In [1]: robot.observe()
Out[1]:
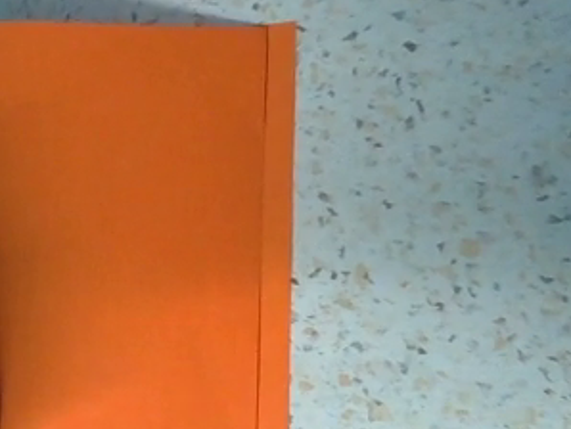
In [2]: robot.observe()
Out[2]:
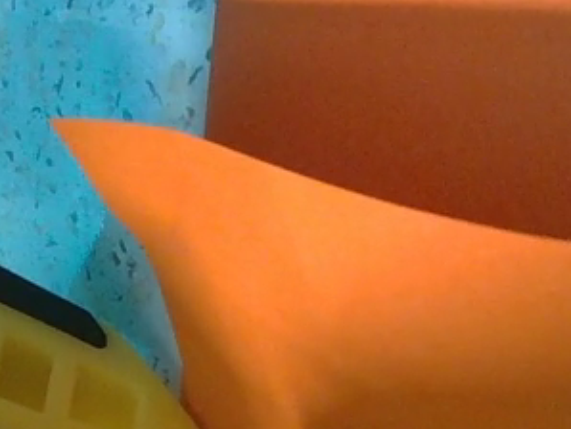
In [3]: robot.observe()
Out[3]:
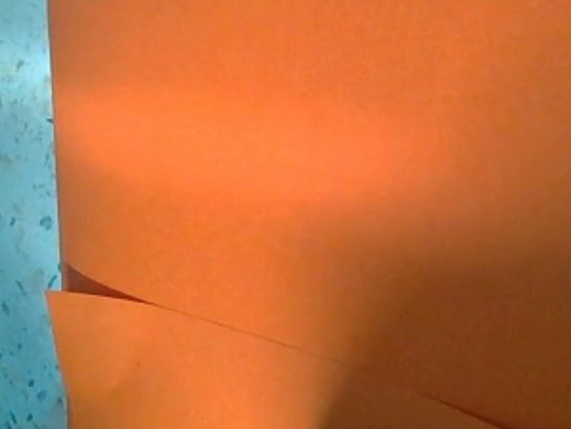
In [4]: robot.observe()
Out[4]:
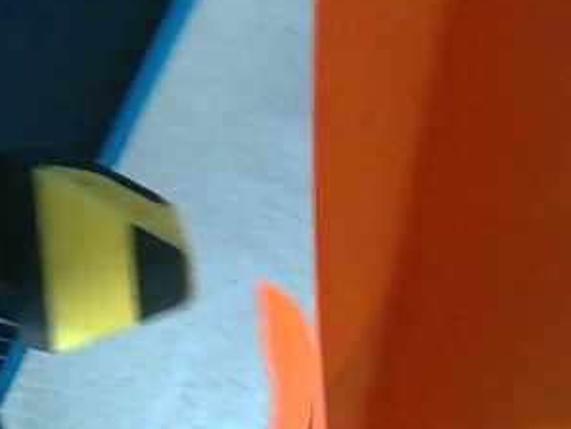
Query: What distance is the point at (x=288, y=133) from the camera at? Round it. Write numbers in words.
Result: forty-eight centimetres
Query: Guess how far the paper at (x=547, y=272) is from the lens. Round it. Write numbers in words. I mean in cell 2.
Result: seven centimetres
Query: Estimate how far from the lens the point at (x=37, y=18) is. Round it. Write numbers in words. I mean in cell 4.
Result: seventy centimetres
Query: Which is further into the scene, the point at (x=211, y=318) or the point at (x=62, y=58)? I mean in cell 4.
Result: the point at (x=62, y=58)
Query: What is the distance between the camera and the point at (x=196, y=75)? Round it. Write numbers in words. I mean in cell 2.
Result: eleven centimetres
